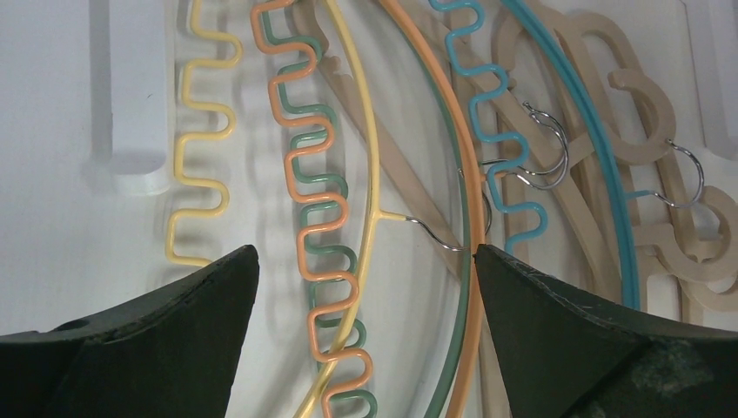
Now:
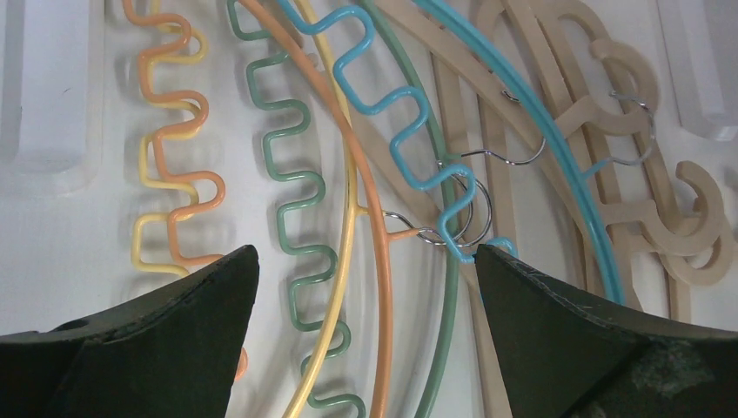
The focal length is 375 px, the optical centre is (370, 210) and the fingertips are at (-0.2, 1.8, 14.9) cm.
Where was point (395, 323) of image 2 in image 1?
[410, 325]
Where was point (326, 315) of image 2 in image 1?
[345, 313]
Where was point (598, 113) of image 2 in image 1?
[618, 143]
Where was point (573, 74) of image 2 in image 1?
[594, 96]
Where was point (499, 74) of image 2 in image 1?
[518, 91]
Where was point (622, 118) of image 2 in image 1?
[642, 147]
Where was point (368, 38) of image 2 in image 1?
[395, 47]
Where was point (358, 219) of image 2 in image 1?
[378, 222]
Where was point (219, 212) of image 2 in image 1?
[250, 210]
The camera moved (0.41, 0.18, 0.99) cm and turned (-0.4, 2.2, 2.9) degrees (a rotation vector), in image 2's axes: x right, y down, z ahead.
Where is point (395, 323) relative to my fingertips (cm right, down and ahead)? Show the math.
In image 1: (410, 325)
Lens distortion: small
With the camera's turn undone = (410, 325) rotated by (0.4, -2.2, -2.9) degrees = (401, 320)
Parallax in x = 401 - 395 = 6 px, too small to triangulate
Depth by eye ≈ 25.5 cm
Right of the camera = (x - centre x) × depth / focal length = (395 - 370) × 25.5 / 375 = 1.7 cm
Down from the camera = (y - centre y) × depth / focal length = (323 - 210) × 25.5 / 375 = 7.7 cm
Offset = (right, down, depth) - fingertips = (1.7, 7.7, 25.5) - (-0.2, 1.8, 14.9) = (1.9, 5.9, 10.6) cm
Would the fingertips close on that exact spot? no
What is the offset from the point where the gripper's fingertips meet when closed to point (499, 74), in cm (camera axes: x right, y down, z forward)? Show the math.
In image 1: (518, 91)
Lens distortion: small
With the camera's turn undone = (518, 91) rotated by (0.4, -2.2, -2.9) degrees = (496, 83)
Parallax in y = 83 - 74 = 9 px, too small to triangulate
Depth by eye ≈ 27.9 cm
Right of the camera = (x - centre x) × depth / focal length = (499 - 370) × 27.9 / 375 = 9.6 cm
Down from the camera = (y - centre y) × depth / focal length = (74 - 210) × 27.9 / 375 = -10.1 cm
Offset = (right, down, depth) - fingertips = (9.6, -10.1, 27.9) - (-0.2, 1.8, 14.9) = (9.8, -11.9, 13.0) cm
Would the fingertips close on that exact spot? no
